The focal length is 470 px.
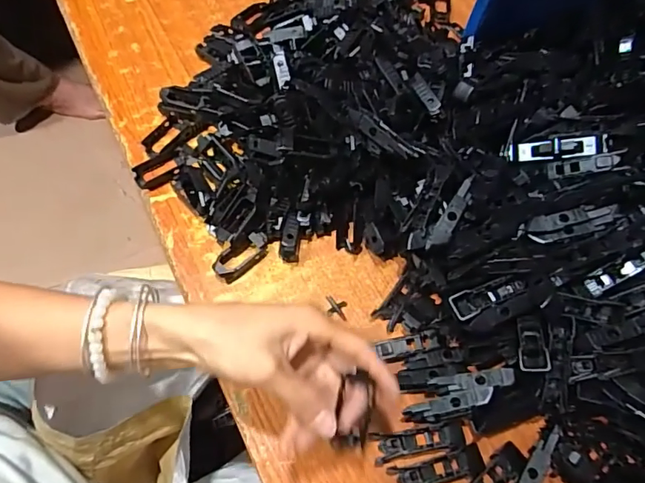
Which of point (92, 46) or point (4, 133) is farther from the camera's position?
point (4, 133)

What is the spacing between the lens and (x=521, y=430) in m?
0.362

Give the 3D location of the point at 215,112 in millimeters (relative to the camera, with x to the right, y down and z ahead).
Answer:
(-100, -120, 442)

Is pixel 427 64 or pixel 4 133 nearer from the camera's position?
pixel 427 64

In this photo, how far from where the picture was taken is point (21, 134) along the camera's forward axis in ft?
3.701

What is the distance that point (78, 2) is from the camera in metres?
0.519

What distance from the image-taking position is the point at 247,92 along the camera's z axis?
0.440m

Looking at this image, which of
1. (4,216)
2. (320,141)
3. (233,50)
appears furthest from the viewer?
(4,216)

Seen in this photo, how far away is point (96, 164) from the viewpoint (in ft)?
3.597

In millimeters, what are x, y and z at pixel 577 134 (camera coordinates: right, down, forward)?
(221, -93, 409)

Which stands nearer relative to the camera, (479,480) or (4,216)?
(479,480)

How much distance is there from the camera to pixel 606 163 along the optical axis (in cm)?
38.6

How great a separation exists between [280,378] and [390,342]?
0.134 metres

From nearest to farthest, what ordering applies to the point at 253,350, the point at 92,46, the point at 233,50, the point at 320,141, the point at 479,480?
the point at 253,350, the point at 479,480, the point at 320,141, the point at 233,50, the point at 92,46

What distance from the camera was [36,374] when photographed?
1.030 ft

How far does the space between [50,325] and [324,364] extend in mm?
176

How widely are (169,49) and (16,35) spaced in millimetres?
845

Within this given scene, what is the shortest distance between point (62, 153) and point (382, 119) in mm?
979

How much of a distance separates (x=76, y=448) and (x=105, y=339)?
0.118 m

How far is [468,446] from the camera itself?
1.133ft

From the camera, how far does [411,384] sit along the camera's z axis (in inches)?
13.98

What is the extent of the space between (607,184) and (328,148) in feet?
0.735

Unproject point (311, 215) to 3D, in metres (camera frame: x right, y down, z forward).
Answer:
(-0.010, -0.022, 0.402)
